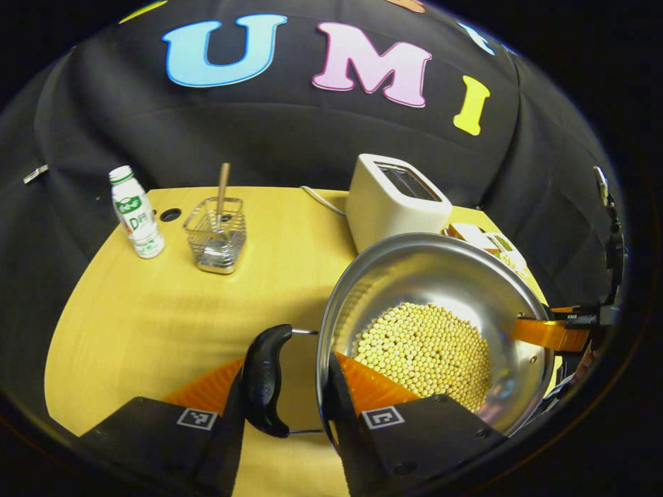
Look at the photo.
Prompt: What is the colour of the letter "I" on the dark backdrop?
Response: Yellow.

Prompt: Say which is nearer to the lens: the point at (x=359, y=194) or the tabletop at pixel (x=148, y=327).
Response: the tabletop at pixel (x=148, y=327)

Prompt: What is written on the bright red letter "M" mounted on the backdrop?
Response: The letter "M" is pink, not red.

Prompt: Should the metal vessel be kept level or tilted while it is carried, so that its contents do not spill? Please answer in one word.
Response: Level.

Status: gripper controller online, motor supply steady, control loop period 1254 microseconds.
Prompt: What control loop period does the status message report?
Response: The reported control loop period is 1254 microseconds.

